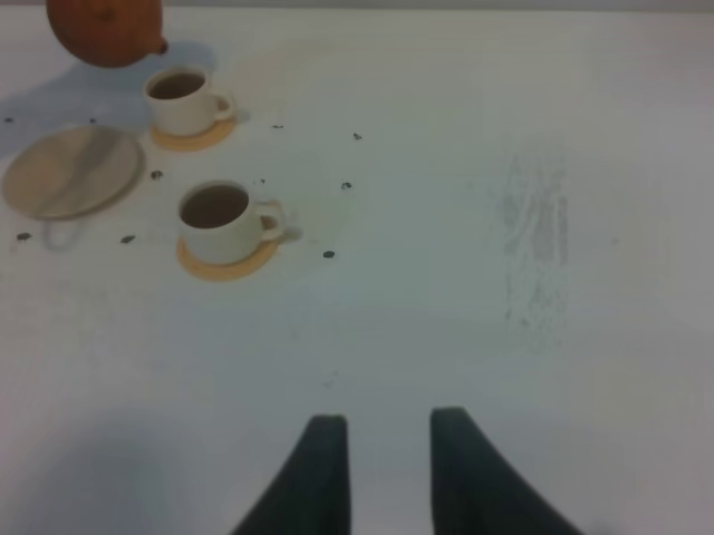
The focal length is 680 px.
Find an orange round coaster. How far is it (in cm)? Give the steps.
Pixel: (199, 142)
Opposite edges: (155, 140), (229, 133)
Size in the image = √((229 − 155)² + (140 − 133)²) = 74 px
Physical size ≈ 6.3 cm
Depth = focal length × physical size / size in the image = 680 × 6.3 / 74 = 57.9 cm
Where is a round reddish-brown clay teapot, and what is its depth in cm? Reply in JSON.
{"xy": [105, 32], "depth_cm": 50.1}
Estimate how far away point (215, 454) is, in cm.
38.6
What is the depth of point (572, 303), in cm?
43.4
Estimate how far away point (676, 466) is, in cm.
35.9
